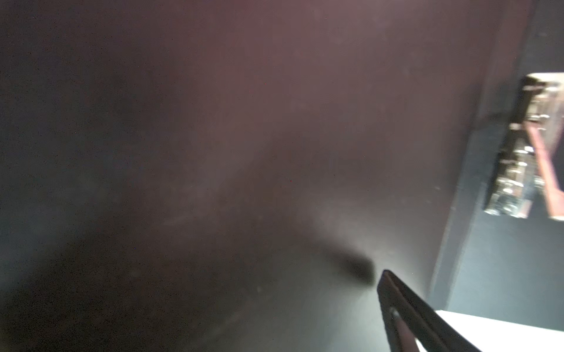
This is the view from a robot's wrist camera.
Is the point at (491, 47) further back in the scene than the point at (474, 339)?
(a) No
(b) Yes
(a) No
Does the point at (457, 241) appear deeper in the image than the point at (510, 20)?
(a) Yes
(b) No
(a) Yes
Would you say the point at (481, 82) is behind the point at (507, 269), depth-wise, from the camera's view?
(a) No
(b) Yes
(a) No
